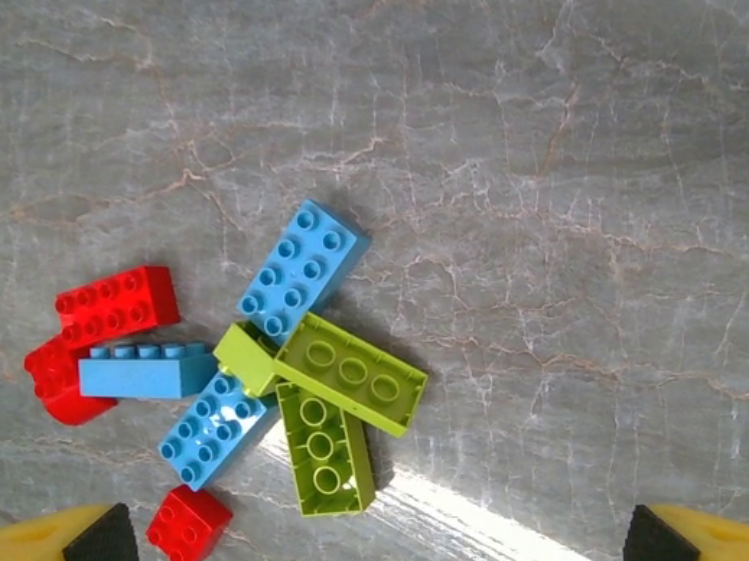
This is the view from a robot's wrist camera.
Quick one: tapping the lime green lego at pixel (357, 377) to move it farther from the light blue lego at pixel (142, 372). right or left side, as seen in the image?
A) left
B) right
A) left
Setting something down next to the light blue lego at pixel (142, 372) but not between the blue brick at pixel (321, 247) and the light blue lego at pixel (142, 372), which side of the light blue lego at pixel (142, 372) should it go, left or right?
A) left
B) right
A) left
